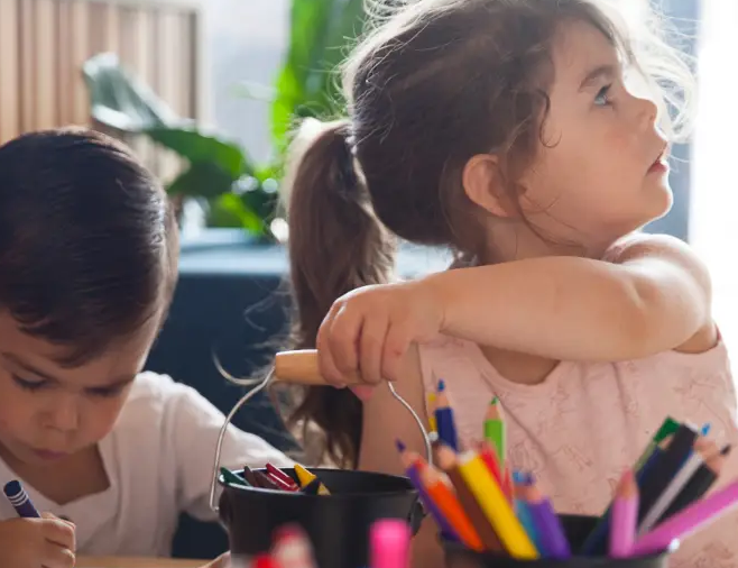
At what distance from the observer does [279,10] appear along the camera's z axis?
9.11ft

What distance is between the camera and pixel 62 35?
5.23ft

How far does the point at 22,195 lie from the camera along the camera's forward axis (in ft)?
3.40

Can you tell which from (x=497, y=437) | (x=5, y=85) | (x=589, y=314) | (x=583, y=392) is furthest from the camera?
(x=5, y=85)

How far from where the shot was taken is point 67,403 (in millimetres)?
1047

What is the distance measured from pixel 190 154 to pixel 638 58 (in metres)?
0.78

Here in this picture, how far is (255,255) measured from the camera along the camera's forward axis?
1.65 m

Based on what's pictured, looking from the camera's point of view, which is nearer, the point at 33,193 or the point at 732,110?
the point at 33,193

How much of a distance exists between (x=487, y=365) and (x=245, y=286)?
0.46 metres

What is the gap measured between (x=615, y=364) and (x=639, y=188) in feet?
0.47

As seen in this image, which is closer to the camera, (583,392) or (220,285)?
(583,392)

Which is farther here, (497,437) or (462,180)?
(462,180)

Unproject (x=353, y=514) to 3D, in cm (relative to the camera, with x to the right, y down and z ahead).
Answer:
(-1, 11, 64)

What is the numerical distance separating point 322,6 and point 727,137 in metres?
0.83

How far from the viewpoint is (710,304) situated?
1058 millimetres

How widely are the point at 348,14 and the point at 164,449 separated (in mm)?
1004

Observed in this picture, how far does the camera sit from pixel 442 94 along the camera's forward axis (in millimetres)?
1061

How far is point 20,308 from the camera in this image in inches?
40.4

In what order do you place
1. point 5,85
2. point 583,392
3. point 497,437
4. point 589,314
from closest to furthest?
point 497,437
point 589,314
point 583,392
point 5,85

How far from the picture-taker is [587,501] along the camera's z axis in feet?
3.43

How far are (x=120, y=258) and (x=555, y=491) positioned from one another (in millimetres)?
388

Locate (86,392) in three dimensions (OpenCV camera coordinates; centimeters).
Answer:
(-23, 9, 105)

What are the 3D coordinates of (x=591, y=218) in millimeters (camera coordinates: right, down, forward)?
(175, -51, 1053)
